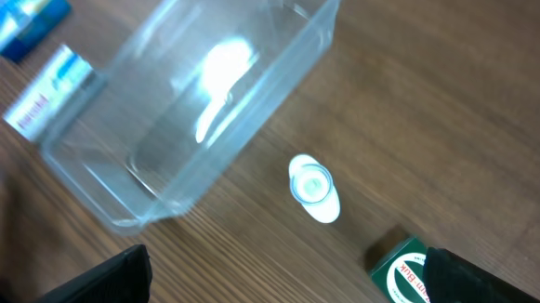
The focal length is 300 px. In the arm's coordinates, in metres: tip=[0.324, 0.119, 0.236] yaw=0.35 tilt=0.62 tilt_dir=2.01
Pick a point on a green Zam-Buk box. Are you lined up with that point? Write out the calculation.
Green Zam-Buk box: pixel (397, 272)
Going straight down, the gripper lands at: (309, 225)
Gap right in the picture ≈ 0.088 m
Gap up in the picture ≈ -0.044 m
Picture right, in the arm's axes = (cos(yaw), sin(yaw)) = (cos(0.35), sin(0.35)) = (0.939, 0.343)
Picture up, in the arm's axes = (-sin(yaw), cos(yaw)) = (-0.343, 0.939)
Move = gap right * picture right + gap up * picture up = 0.088 * (0.939, 0.343) + (-0.044) * (-0.343, 0.939) = (0.098, -0.011) m
Target = tip + move = (0.324, 0.119) + (0.098, -0.011) = (0.422, 0.108) m
Length of the move = sqrt(0.098^2 + (-0.011)^2) = 0.099 m
Lined up (within 0.02 m)? 0.099 >= 0.02, so no
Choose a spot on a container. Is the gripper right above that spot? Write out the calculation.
Container: pixel (151, 130)
Going straight down, the gripper lands at: (309, 225)
Gap right in the picture ≈ -0.199 m
Gap up in the picture ≈ 0.112 m
Picture right, in the arm's axes = (cos(yaw), sin(yaw)) = (cos(0.35), sin(0.35)) = (0.939, 0.343)
Picture up, in the arm's axes = (-sin(yaw), cos(yaw)) = (-0.343, 0.939)
Move = gap right * picture right + gap up * picture up = -0.199 * (0.939, 0.343) + 0.112 * (-0.343, 0.939) = (-0.225, 0.037) m
Target = tip + move = (0.324, 0.119) + (-0.225, 0.037) = (0.099, 0.156) m
Length of the move = sqrt((-0.225)^2 + 0.037^2) = 0.228 m
Lined up (within 0.02 m)? 0.228 >= 0.02, so no
